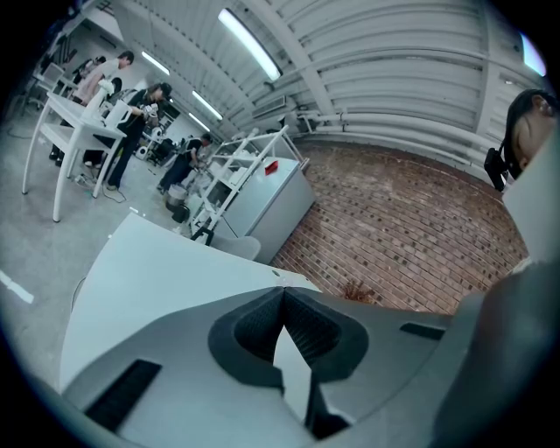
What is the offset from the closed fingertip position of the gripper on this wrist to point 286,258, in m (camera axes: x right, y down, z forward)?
(0.044, 0.361, 1.354)

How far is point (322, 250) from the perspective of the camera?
1.28m

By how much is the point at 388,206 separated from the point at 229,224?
157.3 centimetres

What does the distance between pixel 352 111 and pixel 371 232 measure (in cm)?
178.0

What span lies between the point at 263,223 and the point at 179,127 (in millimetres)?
5504

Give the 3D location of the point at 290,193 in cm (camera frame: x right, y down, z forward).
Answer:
(7.5, -26.2, 120.4)

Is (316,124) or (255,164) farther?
(316,124)

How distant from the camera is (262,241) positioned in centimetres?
126.2

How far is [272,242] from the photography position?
136.5cm

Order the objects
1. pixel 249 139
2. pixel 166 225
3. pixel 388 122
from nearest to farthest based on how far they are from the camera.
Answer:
1. pixel 388 122
2. pixel 166 225
3. pixel 249 139

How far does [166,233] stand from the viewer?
37.8 cm

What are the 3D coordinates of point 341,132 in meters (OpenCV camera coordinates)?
(0.820, -1.233, 1.523)

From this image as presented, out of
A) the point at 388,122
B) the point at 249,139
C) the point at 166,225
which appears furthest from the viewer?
the point at 249,139

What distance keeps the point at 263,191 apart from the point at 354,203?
3.099ft

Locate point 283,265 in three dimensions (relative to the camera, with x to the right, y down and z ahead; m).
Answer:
(0.022, 0.491, 1.445)

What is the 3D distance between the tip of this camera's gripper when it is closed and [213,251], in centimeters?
51.0

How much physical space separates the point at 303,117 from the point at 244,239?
6.821ft

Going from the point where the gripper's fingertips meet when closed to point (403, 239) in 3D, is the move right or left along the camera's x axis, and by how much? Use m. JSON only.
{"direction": "right", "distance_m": 1.044}

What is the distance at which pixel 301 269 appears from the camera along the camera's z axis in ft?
4.32

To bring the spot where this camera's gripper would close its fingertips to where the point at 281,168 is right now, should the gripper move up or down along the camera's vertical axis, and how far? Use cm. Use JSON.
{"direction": "up", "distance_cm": 55.1}

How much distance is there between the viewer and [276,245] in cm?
142.2

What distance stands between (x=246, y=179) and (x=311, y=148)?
4.374 ft

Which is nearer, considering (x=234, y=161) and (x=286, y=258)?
(x=286, y=258)

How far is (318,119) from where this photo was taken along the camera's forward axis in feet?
5.19

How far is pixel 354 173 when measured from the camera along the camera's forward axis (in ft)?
4.66

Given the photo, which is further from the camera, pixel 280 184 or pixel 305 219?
pixel 305 219

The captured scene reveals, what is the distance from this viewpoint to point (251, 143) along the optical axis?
216.1 cm
